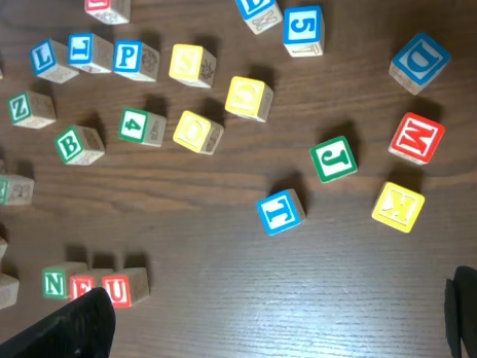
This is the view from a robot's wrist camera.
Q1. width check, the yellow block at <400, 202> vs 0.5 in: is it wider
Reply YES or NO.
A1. YES

